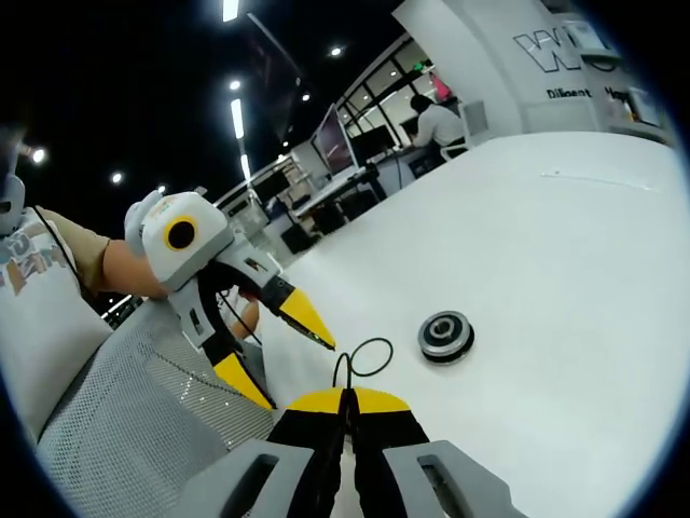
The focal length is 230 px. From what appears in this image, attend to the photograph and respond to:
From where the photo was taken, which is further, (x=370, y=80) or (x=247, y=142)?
(x=247, y=142)

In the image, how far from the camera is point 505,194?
30.9 cm

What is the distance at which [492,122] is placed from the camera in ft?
4.41

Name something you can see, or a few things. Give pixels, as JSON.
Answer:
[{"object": "thin black rubber ring", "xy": [369, 344]}]

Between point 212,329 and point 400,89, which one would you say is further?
point 400,89

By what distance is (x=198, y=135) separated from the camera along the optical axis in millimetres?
2241

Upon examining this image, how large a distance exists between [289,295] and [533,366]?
0.594ft

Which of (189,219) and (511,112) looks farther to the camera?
(511,112)

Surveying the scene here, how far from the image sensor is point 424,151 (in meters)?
1.76

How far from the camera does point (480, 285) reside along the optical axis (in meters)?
0.20

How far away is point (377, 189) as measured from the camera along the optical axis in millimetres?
814

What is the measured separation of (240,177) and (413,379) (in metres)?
5.23

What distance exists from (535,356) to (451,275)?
13.6 centimetres

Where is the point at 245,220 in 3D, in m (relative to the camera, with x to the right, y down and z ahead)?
(-2.061, -1.072, 4.184)

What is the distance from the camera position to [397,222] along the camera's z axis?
1.476ft

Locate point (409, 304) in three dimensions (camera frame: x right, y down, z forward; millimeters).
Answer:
(65, 32, 234)

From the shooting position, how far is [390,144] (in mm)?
2319

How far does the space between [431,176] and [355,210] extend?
6.476ft
